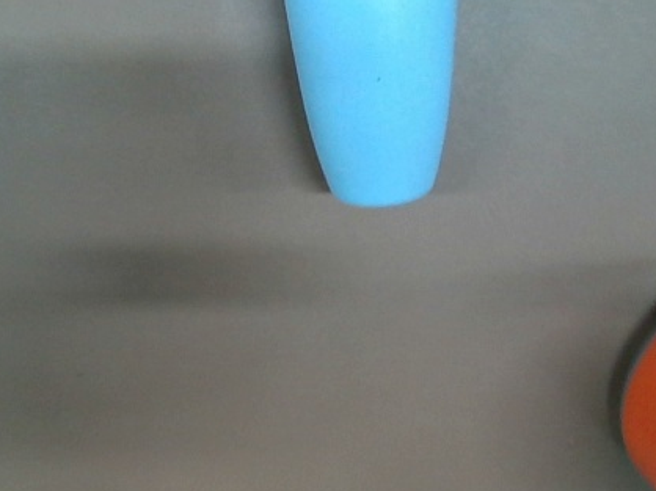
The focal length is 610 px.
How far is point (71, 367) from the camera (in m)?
0.388
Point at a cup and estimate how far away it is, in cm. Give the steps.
Location: (374, 77)
Edge pixels: (301, 97), (452, 76)
Span in the image = √((452 − 301)² + (97 − 76)²) = 152 px
Actual span ≈ 6.6 cm
Depth = focal length × actual span ÷ span in the image = 610 × 6.6 ÷ 152 = 26.5 cm
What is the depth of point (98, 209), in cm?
34.5
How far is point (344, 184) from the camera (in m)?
0.286
